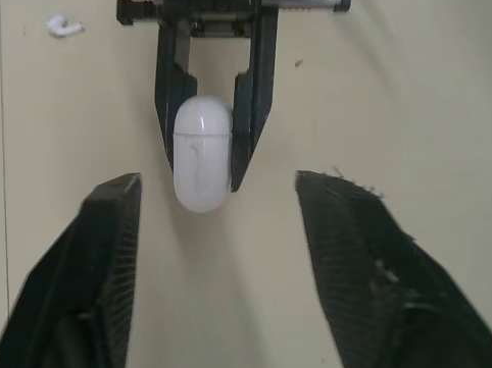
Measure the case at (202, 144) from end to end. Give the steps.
Actual size ~ 4.5 cm
Opposite edges: (202, 96), (202, 212)
Apparent size = 212 - 96 = 116 px
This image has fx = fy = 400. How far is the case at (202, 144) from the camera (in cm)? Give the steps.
Distance from the camera = focal length * actual size / apparent size = 400 * 4.5 / 116 = 15.5 cm
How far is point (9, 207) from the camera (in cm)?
28.3
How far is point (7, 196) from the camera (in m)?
0.287
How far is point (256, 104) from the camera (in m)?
0.156
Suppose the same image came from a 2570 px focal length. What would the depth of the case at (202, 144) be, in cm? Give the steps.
Distance from the camera = focal length * actual size / apparent size = 2570 * 4.5 / 116 = 99.7 cm
